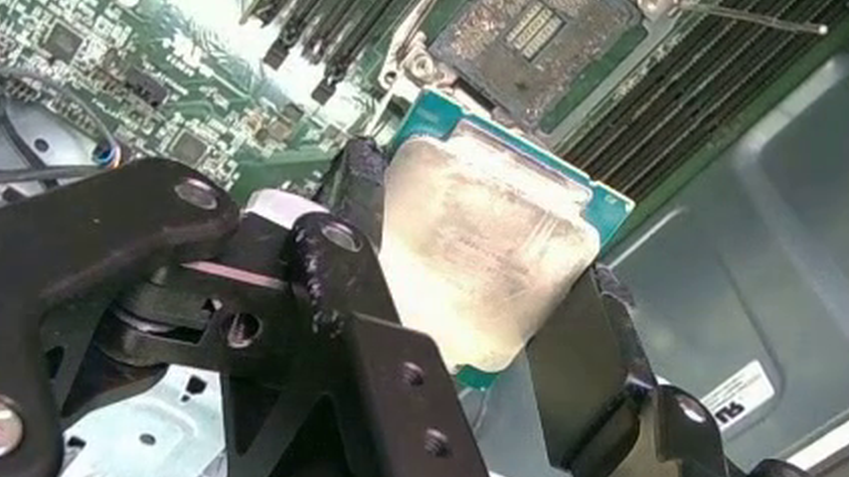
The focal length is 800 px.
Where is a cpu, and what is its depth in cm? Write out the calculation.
Location: (475, 246)
Endpoints: (389, 167), (557, 301)
Apparent span = sqrt((557 - 389)**2 + (301 - 167)**2) = 215 px
Physical span ~ 4.2 cm
Depth = focal length * physical span / apparent span = 800 * 4.2 / 215 = 15.6 cm
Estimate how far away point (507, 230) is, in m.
0.15
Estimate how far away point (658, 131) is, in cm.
30.7
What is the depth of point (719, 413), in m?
0.24
